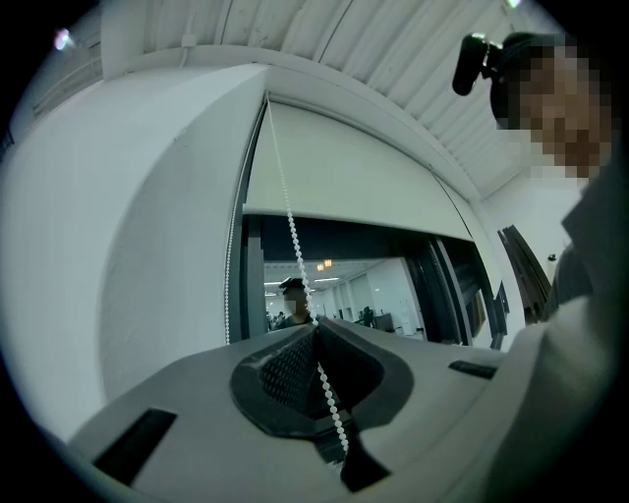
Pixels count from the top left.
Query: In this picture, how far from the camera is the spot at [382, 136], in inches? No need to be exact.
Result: 35 in.
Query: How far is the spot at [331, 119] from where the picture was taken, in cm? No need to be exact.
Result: 73 cm.
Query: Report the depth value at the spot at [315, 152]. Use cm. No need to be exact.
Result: 45 cm.
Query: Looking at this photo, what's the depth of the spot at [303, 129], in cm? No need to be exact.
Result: 52 cm.
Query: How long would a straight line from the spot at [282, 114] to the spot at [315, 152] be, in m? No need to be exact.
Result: 0.36 m.
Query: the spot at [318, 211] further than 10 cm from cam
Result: Yes.
